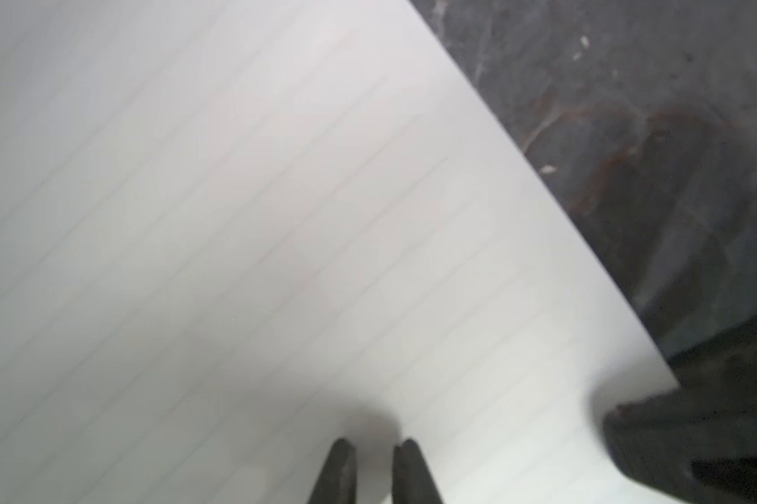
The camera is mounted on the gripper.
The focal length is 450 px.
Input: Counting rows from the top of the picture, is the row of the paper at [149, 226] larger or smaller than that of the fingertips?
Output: Smaller
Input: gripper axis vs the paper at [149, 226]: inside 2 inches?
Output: No
